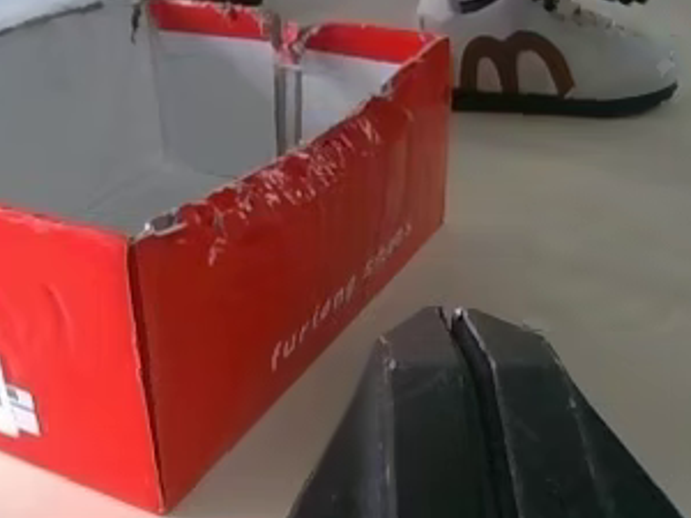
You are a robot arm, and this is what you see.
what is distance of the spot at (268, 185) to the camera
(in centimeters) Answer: 22.9 centimetres.
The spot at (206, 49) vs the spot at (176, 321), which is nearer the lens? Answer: The spot at (176, 321).
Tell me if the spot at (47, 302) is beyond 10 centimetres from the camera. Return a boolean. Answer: True
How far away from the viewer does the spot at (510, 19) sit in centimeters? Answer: 44.7 centimetres.
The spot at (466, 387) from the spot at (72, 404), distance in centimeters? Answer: 16.0 centimetres.
